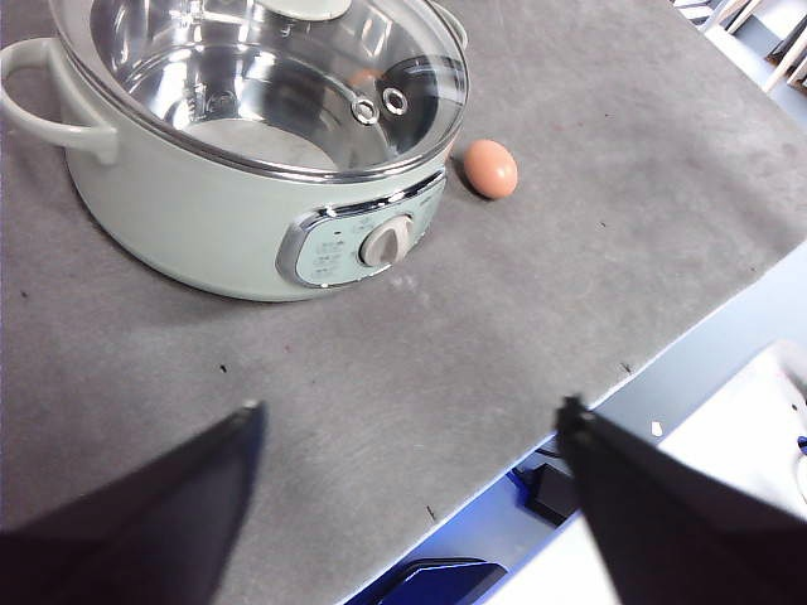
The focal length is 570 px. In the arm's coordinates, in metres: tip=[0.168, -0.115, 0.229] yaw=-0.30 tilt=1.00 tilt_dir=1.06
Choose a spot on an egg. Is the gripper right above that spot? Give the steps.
Egg: at (492, 170)
Spot straight below the gripper: (284, 583)
Offset right in the picture ~ 0.138 m
Offset up in the picture ~ 0.338 m
Picture right, in the arm's axes = (cos(yaw), sin(yaw)) = (cos(-0.30), sin(-0.30)) = (0.955, -0.296)
Picture up, in the arm's axes = (-sin(yaw), cos(yaw)) = (0.296, 0.955)
Move = offset right * picture right + offset up * picture up = 0.138 * (0.955, -0.296) + 0.338 * (0.296, 0.955) = (0.232, 0.282) m
New position = tip + move = (0.168, -0.115) + (0.232, 0.282) = (0.400, 0.167) m
Length of the move = sqrt(0.232**2 + 0.282**2) = 0.365 m
Lined up (within 0.02 m)? 0.365 >= 0.02, so no
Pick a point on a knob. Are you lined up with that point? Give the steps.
Knob: at (387, 242)
Spot straight below the gripper: (284, 583)
Offset right in the picture ~ 0.028 m
Offset up in the picture ~ 0.174 m
Picture right, in the arm's axes = (cos(yaw), sin(yaw)) = (cos(-0.30), sin(-0.30)) = (0.955, -0.296)
Picture up, in the arm's axes = (-sin(yaw), cos(yaw)) = (0.296, 0.955)
Move = offset right * picture right + offset up * picture up = 0.028 * (0.955, -0.296) + 0.174 * (0.296, 0.955) = (0.078, 0.158) m
New position = tip + move = (0.168, -0.115) + (0.078, 0.158) = (0.246, 0.043) m
Length of the move = sqrt(0.078**2 + 0.158**2) = 0.176 m
Lined up (within 0.02 m)? 0.176 >= 0.02, so no
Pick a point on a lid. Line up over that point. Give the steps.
Lid: at (315, 95)
Spot straight below the gripper: (284, 583)
Offset right in the picture ~ -0.025 m (as if seen from straight overhead; perspective puts the point's pixel right of the landing spot)
Offset up in the picture ~ 0.343 m
Picture right, in the arm's axes = (cos(yaw), sin(yaw)) = (cos(-0.30), sin(-0.30)) = (0.955, -0.296)
Picture up, in the arm's axes = (-sin(yaw), cos(yaw)) = (0.296, 0.955)
Move = offset right * picture right + offset up * picture up = -0.025 * (0.955, -0.296) + 0.343 * (0.296, 0.955) = (0.078, 0.335) m
New position = tip + move = (0.168, -0.115) + (0.078, 0.335) = (0.246, 0.220) m
Length of the move = sqrt(0.078**2 + 0.335**2) = 0.344 m
Lined up before the move (within 0.02 m)? 0.344 >= 0.02, so no
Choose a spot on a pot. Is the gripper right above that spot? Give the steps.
Pot: at (256, 144)
Spot straight below the gripper: (284, 583)
Offset right in the picture ~ -0.063 m
Offset up in the picture ~ 0.312 m
Picture right, in the arm's axes = (cos(yaw), sin(yaw)) = (cos(-0.30), sin(-0.30)) = (0.955, -0.296)
Picture up, in the arm's axes = (-sin(yaw), cos(yaw)) = (0.296, 0.955)
Move = offset right * picture right + offset up * picture up = -0.063 * (0.955, -0.296) + 0.312 * (0.296, 0.955) = (0.032, 0.317) m
New position = tip + move = (0.168, -0.115) + (0.032, 0.317) = (0.200, 0.202) m
Length of the move = sqrt(0.032**2 + 0.317**2) = 0.319 m
Lined up (within 0.02 m)? 0.319 >= 0.02, so no
